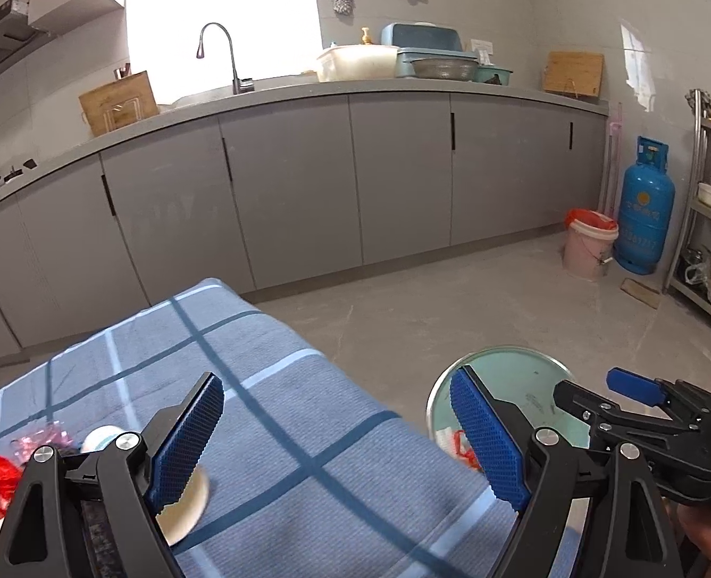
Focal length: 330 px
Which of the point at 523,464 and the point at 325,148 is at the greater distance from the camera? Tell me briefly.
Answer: Looks like the point at 325,148.
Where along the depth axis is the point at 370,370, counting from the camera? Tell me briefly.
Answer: About 0.938 meters.
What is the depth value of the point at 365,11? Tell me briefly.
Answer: Close to 1.210 meters.
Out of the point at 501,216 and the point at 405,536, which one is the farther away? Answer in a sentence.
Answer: It would be the point at 501,216.
